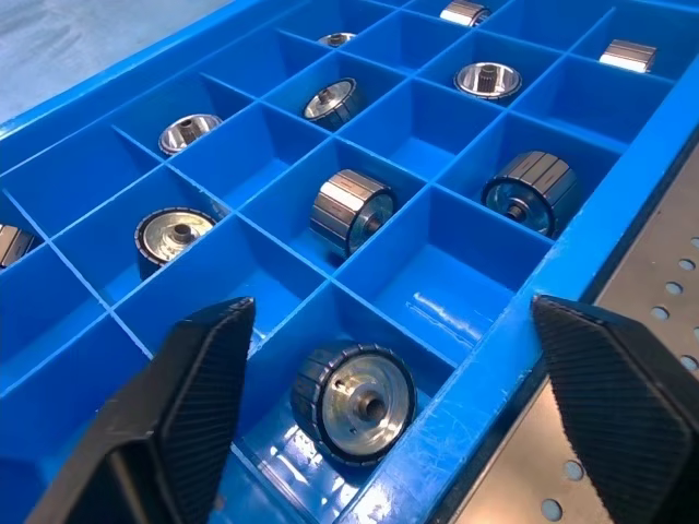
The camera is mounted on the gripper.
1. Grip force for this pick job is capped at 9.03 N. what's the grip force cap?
9.03 N
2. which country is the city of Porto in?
Porto is in Portugal.
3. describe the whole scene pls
A tray split into square compartments holds shiny ridged cylindrical parts, some upright and some on their sides. Several compartments are empty. Two dark ribbed gripper fingers reach in from the bottom, and a perforated metal surface shows at the right.
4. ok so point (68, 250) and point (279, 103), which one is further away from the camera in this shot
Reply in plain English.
Point (279, 103), by depth.
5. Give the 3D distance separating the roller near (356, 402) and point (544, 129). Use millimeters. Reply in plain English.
It comes to 128 millimetres.
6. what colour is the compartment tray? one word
Blue
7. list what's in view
divided tray, metal cylindrical parts, gripper fingers, perforated metal surface
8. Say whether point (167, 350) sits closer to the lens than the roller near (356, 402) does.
yes
